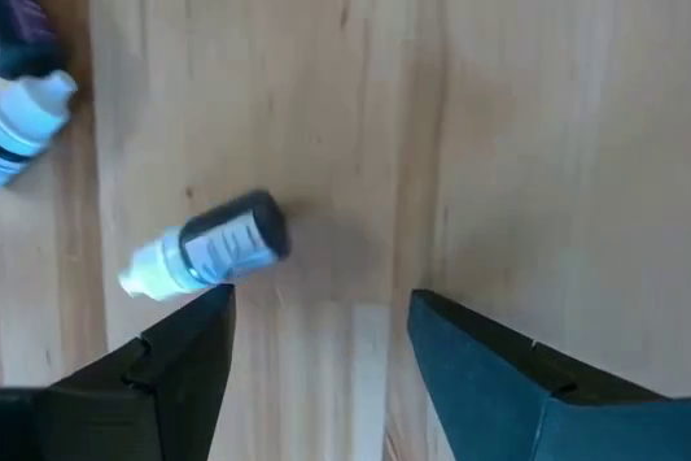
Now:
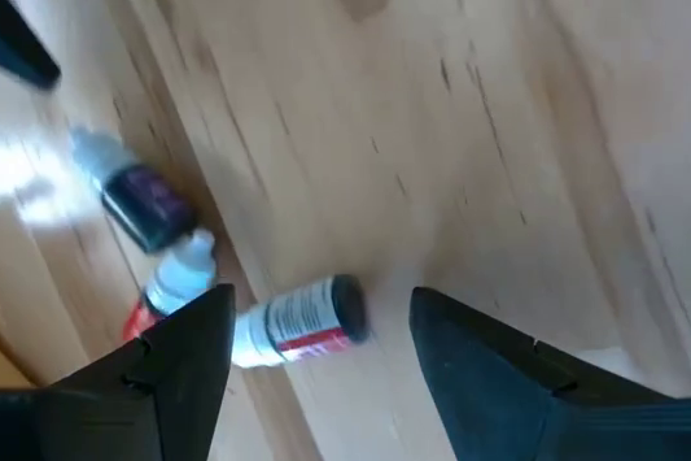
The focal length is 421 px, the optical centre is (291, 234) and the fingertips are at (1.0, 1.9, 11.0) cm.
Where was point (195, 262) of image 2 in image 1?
[46, 103]
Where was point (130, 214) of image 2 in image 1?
out of view
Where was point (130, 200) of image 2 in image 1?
out of view
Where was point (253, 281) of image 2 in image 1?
[102, 145]
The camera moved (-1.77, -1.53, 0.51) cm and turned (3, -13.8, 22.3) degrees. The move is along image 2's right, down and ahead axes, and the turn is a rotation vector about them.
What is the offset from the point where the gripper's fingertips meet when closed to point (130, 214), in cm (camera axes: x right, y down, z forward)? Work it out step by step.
Same point in image 1: out of view, so can't triangulate
Depth by eye ~ 11.8 cm
Right of the camera = (x - centre x) * depth / focal length = (130 - 291) * 11.8 / 421 = -4.5 cm
Down from the camera = (y - centre y) * depth / focal length = (214 - 234) * 11.8 / 421 = -0.6 cm
From the fingertips = (right, down, depth) - fingertips = (-4.5, -0.6, 11.8) - (1.0, 1.9, 11.0) = (-5.5, -2.5, 0.8) cm
Would closing now pinch that exact spot? no
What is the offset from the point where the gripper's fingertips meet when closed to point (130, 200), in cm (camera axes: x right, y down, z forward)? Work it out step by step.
Same point in image 1: out of view, so can't triangulate
Depth by eye ~ 11.7 cm
Right of the camera = (x - centre x) * depth / focal length = (130 - 291) * 11.7 / 421 = -4.5 cm
Down from the camera = (y - centre y) * depth / focal length = (200 - 234) * 11.7 / 421 = -0.9 cm
From the fingertips = (right, down, depth) - fingertips = (-4.5, -0.9, 11.7) - (1.0, 1.9, 11.0) = (-5.5, -2.8, 0.7) cm
Would closing now pinch that exact spot? no
